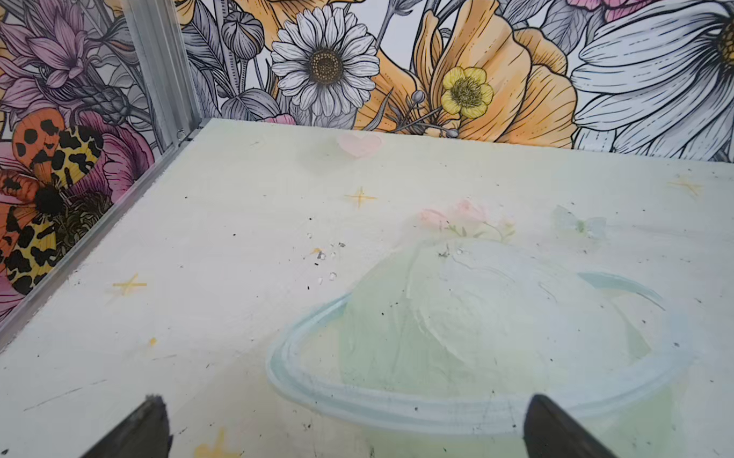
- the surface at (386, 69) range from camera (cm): 41.6
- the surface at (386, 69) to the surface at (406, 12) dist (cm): 5.9
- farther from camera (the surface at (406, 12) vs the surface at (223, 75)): surface at (223, 75)
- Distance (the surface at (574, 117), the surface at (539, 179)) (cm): 11.3
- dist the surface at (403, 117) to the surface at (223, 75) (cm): 23.2
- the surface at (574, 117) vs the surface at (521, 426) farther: surface at (574, 117)
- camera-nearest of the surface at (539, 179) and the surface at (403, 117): surface at (539, 179)
